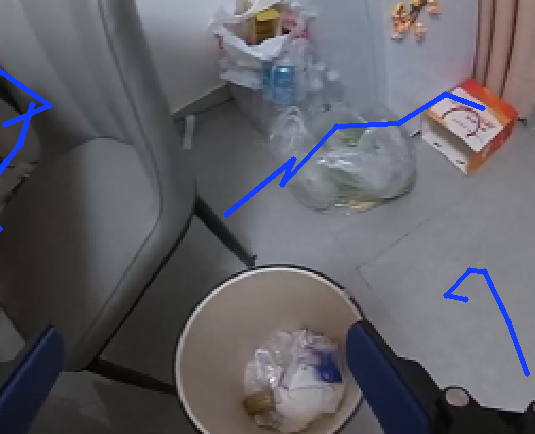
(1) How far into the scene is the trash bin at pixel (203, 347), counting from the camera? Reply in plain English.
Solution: Its depth is about 469 mm.
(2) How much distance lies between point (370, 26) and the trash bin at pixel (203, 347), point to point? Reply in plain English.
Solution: Straight line: 746 mm.
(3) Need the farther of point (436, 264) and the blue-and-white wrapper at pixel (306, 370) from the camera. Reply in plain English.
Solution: I think point (436, 264).
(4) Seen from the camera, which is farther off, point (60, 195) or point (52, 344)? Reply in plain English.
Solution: Point (60, 195) is further.
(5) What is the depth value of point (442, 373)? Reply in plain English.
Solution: Depth: 684 mm.
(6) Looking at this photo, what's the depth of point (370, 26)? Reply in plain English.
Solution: It's 718 mm away.
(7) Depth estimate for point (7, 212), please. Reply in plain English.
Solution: Roughly 624 mm from the viewpoint.
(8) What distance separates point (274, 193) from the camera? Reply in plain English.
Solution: 1041 mm from the camera.
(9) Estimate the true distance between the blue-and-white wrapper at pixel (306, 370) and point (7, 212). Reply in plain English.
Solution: About 693 mm.
